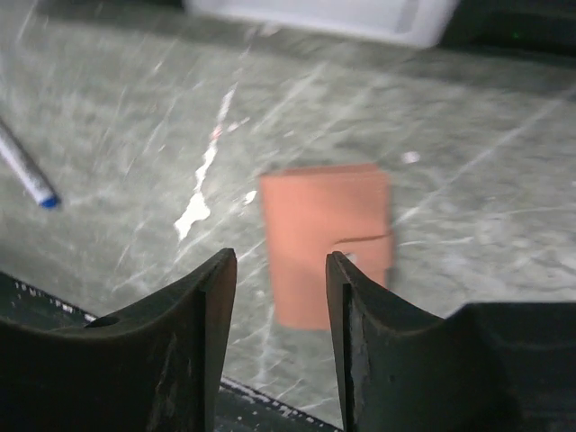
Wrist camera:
<question>From the viewpoint of this shot, is the spot at pixel (x=248, y=120) under 30 cm away?</question>
<answer>yes</answer>
<question>How far does the spot at pixel (x=391, y=232) lie from the point of view of this shot?</question>
<answer>roughly 23.0 cm</answer>
<question>Which one is more distant from the lens: the spot at pixel (x=469, y=33) or the spot at pixel (x=233, y=140)?</question>
<answer>the spot at pixel (x=233, y=140)</answer>
<question>Give an estimate of the distance between the spot at pixel (x=279, y=116) and the spot at pixel (x=233, y=140).</question>
<answer>roughly 3.4 cm</answer>
<question>Give me the range from the camera to the spot at pixel (x=279, y=116).</question>
<answer>roughly 21.8 cm</answer>
<question>what depth is the spot at pixel (x=132, y=92) at</question>
<answer>roughly 22.6 cm</answer>
